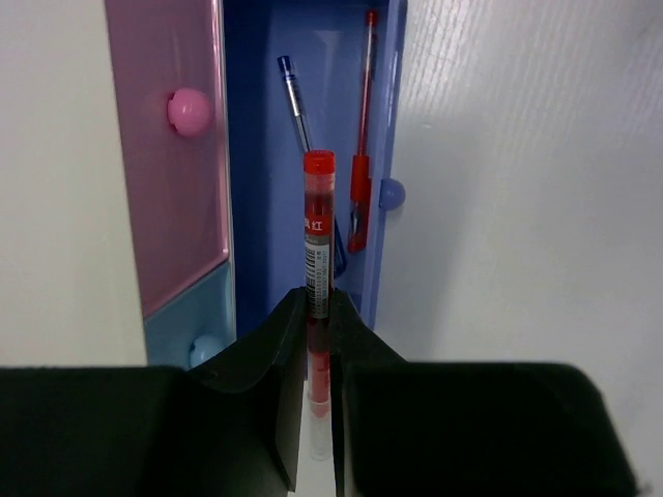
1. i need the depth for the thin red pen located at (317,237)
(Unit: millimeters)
around 126 mm
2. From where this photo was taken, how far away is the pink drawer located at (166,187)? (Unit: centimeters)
around 15.7 cm
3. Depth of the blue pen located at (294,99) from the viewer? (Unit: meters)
around 0.259 m
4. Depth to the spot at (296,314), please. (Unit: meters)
around 0.122 m
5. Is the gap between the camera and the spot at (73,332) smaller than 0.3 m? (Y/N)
Y
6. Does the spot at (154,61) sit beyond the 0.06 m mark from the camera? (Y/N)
Y
